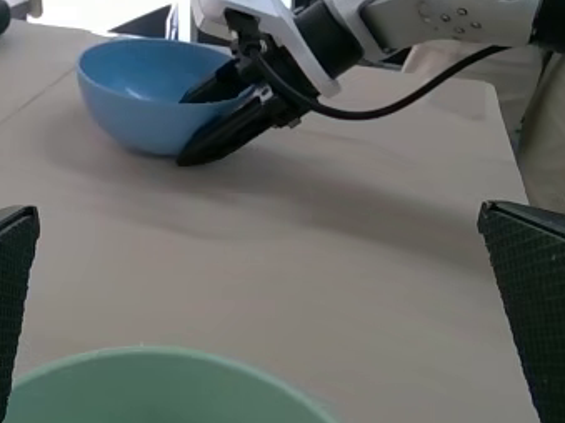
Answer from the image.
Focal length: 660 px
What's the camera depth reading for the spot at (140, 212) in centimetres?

40.3 centimetres.

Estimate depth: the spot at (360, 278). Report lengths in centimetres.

36.8 centimetres.

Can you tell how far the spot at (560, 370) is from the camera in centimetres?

8.7 centimetres.

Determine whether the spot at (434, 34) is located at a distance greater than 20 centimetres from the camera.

Yes.

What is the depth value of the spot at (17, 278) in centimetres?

9.1 centimetres.

